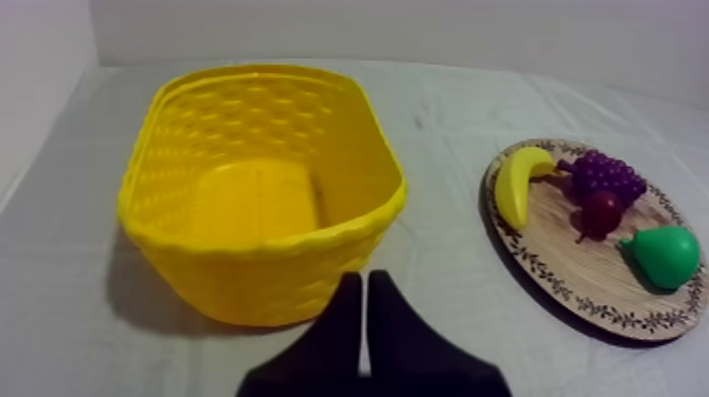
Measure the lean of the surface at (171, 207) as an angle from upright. about 13°
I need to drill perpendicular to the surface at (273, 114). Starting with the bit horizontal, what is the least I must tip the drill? about 6°
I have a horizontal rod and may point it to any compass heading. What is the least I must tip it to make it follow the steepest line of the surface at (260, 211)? about 1°
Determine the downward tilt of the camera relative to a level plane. about 43°
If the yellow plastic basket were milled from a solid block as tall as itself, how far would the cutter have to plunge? about 4.5 in
